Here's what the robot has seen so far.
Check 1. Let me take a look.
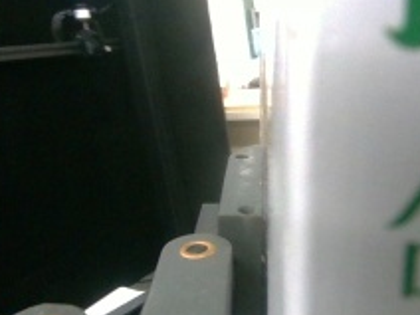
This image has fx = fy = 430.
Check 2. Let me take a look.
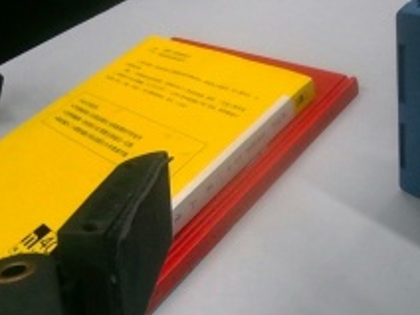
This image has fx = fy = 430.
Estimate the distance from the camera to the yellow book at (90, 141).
0.8 feet

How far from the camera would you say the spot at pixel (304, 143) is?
0.7 feet

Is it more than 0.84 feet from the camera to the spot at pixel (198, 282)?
no

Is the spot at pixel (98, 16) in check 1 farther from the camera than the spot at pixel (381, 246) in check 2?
yes

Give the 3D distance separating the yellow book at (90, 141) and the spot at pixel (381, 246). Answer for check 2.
0.5 feet

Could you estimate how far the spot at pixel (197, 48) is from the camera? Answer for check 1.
5.0 feet

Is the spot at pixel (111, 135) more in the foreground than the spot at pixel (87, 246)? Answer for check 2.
no

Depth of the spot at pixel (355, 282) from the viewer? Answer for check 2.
0.5 feet

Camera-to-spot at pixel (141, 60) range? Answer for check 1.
4.9 feet

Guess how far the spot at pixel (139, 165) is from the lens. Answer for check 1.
5.3 feet

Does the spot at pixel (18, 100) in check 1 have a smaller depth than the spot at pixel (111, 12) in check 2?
no

